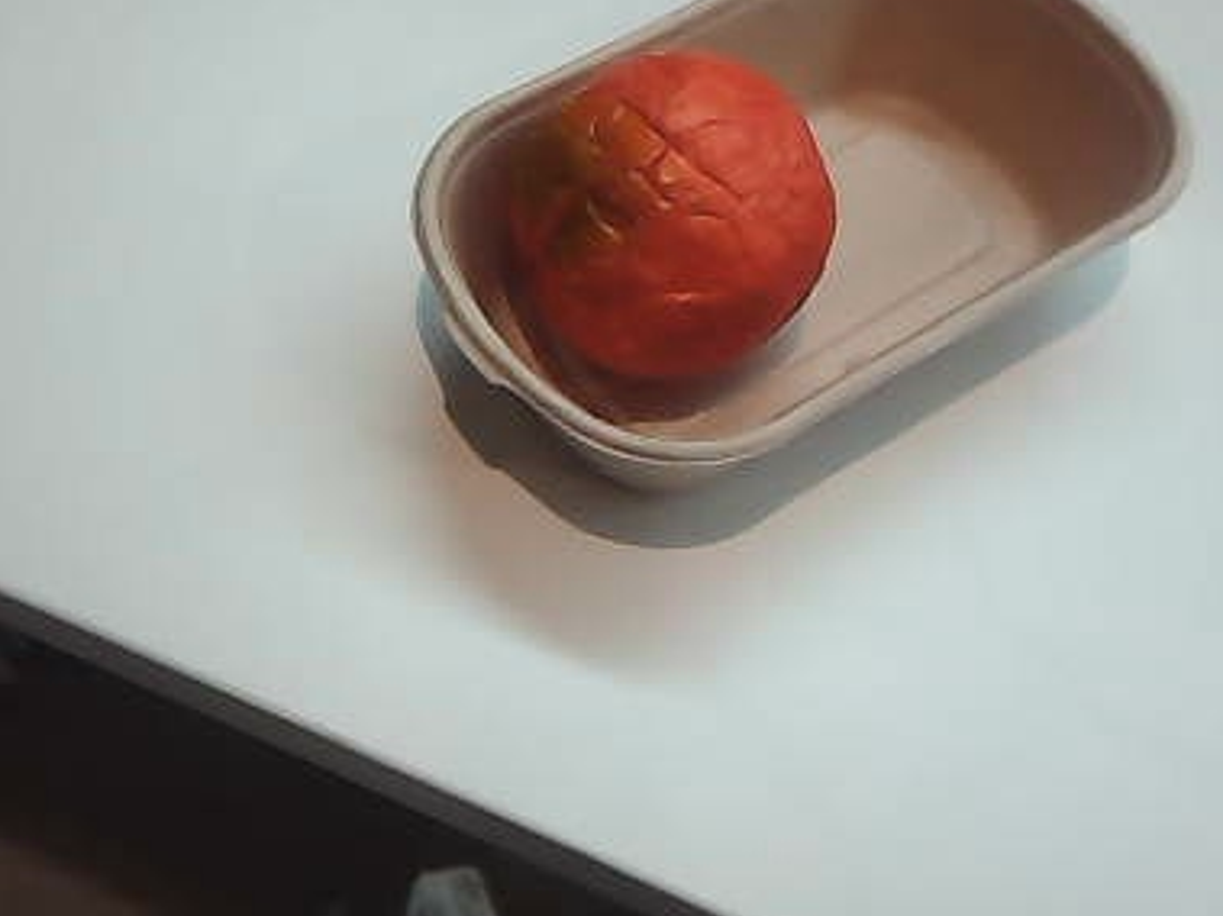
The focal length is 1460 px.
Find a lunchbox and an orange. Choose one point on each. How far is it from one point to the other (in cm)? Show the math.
Lunchbox: at (1050, 53), depth ~ 38.5 cm
Orange: at (672, 214), depth ~ 31.0 cm
Gap across the image ~ 11.7 cm
Depth gap = 38.5 - 31.0 = 7.5 cm
Total distance = sqrt(gap across the image**2 + depth gap**2) = sqrt(11.7**2 + 7.5**2) = 13.9 cm
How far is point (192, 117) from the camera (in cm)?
40.7
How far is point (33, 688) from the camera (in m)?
1.103
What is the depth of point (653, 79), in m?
0.321
